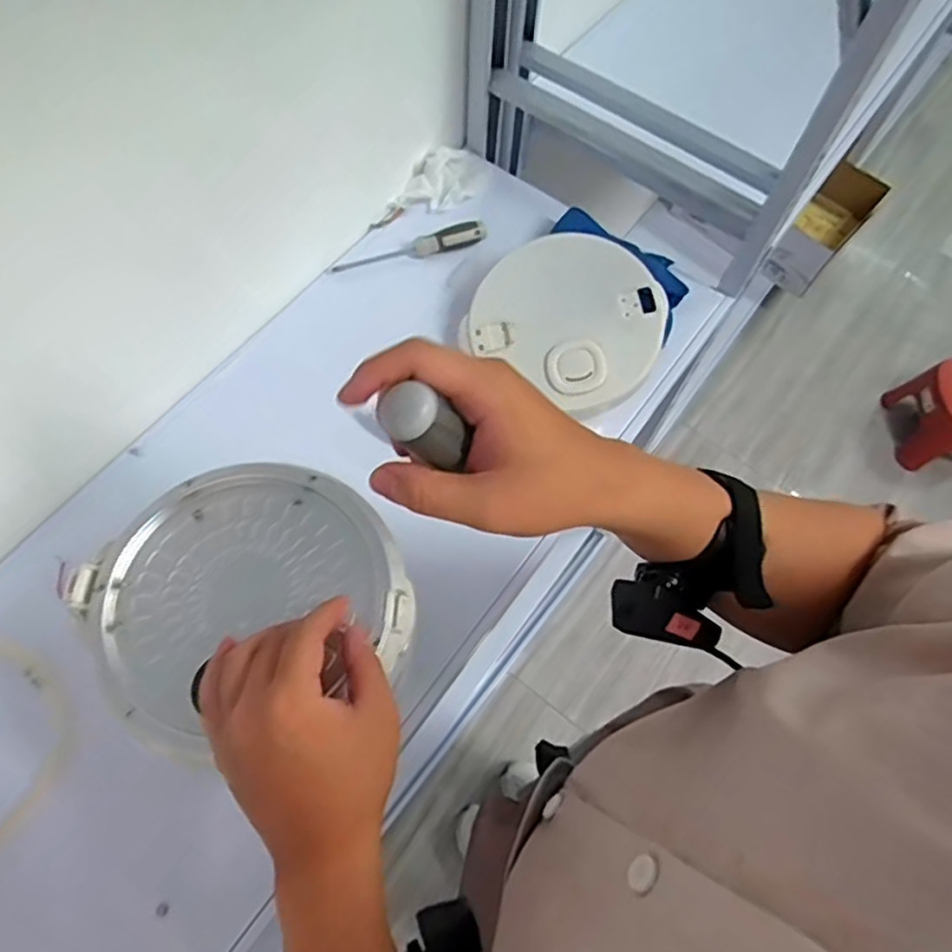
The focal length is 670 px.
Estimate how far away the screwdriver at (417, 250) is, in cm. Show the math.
Opposite edges: (329, 274), (483, 223)
Physical size parallel to the image plane ≈ 19.2 cm
Size in the image = √((483 - 329)² + (274 - 223)²) = 162 px
Distance from the camera = focal length × physical size / size in the image = 670 × 19.2 / 162 = 79.4 cm
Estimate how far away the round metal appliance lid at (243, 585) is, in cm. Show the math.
Opposite edges: (98, 669), (391, 535)
Physical size parallel to the image plane ≈ 21.1 cm
Size in the image = √((391 - 98)² + (669 - 535)²) = 322 px
Distance from the camera = focal length × physical size / size in the image = 670 × 21.1 / 322 = 43.9 cm
